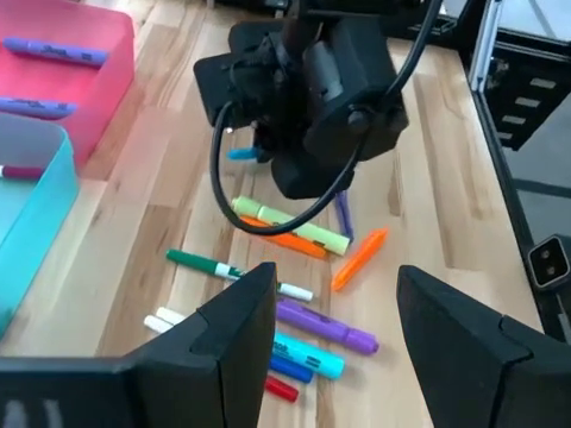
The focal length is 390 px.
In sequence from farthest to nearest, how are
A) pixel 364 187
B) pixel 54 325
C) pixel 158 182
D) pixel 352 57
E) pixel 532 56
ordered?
pixel 532 56 > pixel 364 187 > pixel 158 182 > pixel 54 325 > pixel 352 57

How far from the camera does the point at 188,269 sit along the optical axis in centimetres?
35.5

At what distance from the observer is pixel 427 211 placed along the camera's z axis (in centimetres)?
43.0

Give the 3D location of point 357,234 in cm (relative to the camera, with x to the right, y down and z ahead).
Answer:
(7.6, 2.2, 40.0)

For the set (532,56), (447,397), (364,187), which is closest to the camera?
(447,397)

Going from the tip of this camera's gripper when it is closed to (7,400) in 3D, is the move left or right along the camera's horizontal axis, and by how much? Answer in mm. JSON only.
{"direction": "left", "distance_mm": 42}

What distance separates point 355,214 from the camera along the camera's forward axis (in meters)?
0.415

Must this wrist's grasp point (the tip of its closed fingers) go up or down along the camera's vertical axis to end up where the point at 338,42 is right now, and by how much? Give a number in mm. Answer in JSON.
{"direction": "up", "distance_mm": 124}

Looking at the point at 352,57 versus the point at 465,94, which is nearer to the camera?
the point at 352,57

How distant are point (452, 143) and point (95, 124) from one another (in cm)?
42.9

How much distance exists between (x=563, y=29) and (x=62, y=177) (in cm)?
309.0

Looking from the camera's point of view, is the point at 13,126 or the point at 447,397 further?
the point at 13,126

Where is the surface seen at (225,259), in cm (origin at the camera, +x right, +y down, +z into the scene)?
(-5.6, 4.3, 36.5)

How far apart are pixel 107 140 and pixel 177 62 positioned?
0.161 meters

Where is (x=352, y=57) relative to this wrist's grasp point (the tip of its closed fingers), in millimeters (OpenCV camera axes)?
(22, -111, 113)

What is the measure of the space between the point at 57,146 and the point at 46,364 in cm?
37.8

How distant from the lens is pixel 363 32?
22.7 cm

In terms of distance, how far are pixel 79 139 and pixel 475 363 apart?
40.2 cm

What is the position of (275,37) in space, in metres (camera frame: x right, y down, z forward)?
(-0.007, -0.138, 0.302)

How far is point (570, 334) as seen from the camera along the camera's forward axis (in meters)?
0.354

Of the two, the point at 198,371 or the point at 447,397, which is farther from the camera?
the point at 447,397

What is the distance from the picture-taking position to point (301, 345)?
31.3cm

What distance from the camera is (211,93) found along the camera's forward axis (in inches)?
11.61

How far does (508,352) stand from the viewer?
5.9cm

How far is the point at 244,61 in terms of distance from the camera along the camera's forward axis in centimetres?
30.9

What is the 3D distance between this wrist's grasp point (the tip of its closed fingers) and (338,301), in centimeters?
25.6

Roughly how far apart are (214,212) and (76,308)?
0.476 ft
